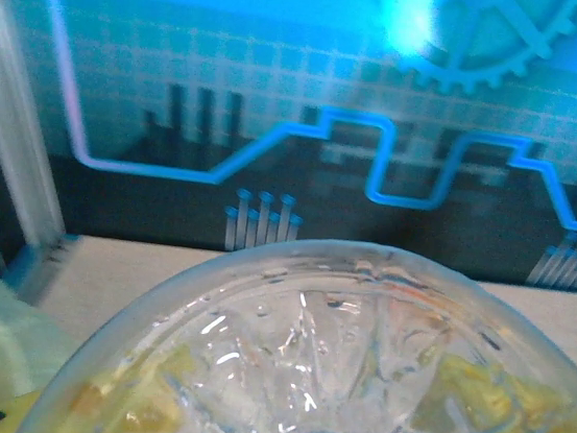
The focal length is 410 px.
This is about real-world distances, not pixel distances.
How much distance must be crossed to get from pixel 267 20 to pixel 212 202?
30.5 centimetres

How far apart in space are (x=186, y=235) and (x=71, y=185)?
0.205m

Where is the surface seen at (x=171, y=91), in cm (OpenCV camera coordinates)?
(-16.7, -17.9, 58.7)

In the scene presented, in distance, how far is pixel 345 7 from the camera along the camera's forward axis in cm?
51.9

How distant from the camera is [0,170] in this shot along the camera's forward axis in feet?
1.993

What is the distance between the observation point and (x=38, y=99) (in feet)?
1.959

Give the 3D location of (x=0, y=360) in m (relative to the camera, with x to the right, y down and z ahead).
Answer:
(-0.166, 0.083, 0.234)

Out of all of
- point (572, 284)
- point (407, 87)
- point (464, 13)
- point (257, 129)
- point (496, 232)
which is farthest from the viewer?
point (572, 284)

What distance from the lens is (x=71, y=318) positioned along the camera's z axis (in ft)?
1.942

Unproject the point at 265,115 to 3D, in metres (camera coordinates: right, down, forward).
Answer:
(-0.034, -0.150, 0.608)

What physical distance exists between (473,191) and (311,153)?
0.939ft

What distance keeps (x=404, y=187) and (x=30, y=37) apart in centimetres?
58.3

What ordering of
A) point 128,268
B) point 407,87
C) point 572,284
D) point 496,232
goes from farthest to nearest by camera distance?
point 572,284 > point 496,232 > point 128,268 > point 407,87

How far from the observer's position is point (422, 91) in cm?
58.2

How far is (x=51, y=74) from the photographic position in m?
0.574

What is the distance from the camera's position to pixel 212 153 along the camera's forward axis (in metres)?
0.647

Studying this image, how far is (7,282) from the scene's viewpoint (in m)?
0.636

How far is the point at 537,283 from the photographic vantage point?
2.657 ft

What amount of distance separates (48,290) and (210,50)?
1.424 ft

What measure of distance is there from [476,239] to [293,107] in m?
0.423

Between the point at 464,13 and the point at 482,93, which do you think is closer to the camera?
the point at 464,13

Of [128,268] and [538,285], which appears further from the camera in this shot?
[538,285]

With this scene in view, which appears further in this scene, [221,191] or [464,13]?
[221,191]
